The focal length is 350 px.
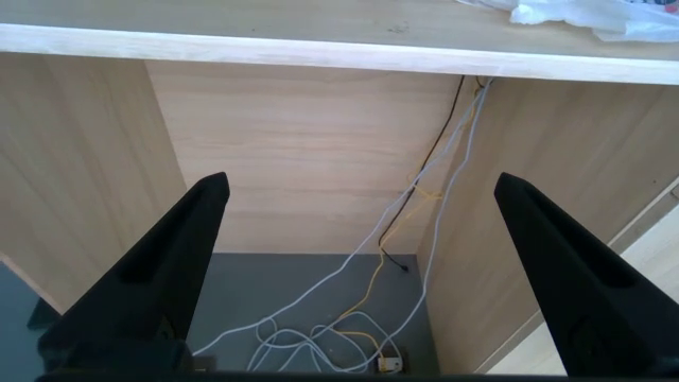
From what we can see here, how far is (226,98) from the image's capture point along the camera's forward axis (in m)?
0.779

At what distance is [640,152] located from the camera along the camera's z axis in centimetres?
41.8

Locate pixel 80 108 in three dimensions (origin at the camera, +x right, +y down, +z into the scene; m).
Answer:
(-0.394, -0.140, 0.533)

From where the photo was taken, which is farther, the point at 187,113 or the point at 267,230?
the point at 267,230

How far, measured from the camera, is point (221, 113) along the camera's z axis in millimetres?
805

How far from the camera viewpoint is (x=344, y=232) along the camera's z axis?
114.2cm

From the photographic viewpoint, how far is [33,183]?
0.457 m

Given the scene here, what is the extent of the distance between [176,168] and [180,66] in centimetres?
26.7

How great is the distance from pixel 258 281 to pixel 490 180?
752 mm

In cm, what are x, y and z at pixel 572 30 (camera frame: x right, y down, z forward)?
(19.9, -14.5, 29.4)

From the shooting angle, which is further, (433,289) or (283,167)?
(433,289)

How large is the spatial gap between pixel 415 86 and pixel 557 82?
0.292 m

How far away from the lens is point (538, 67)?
0.922 feet

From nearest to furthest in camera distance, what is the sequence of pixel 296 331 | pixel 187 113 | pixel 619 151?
pixel 619 151
pixel 187 113
pixel 296 331

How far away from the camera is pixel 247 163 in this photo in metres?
0.918

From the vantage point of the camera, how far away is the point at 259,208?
104.3 centimetres

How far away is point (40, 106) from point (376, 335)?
3.089ft

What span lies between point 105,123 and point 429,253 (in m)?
0.903

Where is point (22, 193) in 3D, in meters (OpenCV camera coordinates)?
(-0.400, -0.009, 0.445)

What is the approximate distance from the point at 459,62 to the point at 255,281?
98.9cm

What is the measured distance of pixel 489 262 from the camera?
75.3 centimetres

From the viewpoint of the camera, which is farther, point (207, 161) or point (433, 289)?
point (433, 289)

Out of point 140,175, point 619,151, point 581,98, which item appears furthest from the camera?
point 140,175
